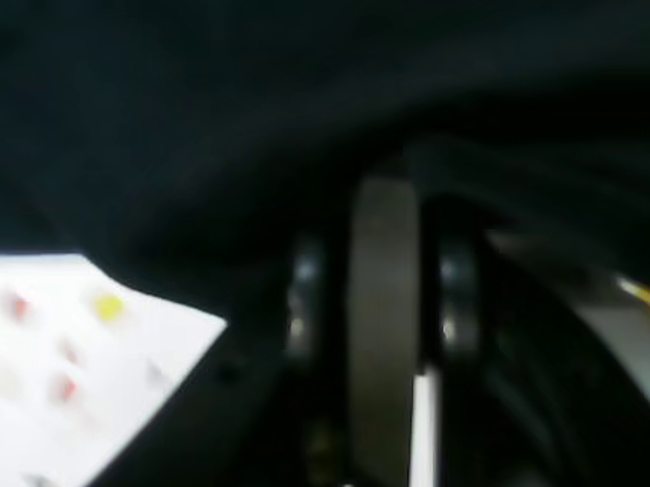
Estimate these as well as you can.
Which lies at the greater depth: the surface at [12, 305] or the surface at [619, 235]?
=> The surface at [12, 305].
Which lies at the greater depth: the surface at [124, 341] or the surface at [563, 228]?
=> The surface at [124, 341].
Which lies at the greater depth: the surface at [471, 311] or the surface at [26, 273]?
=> The surface at [26, 273].
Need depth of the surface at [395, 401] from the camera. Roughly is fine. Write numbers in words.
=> Ninety-five millimetres.
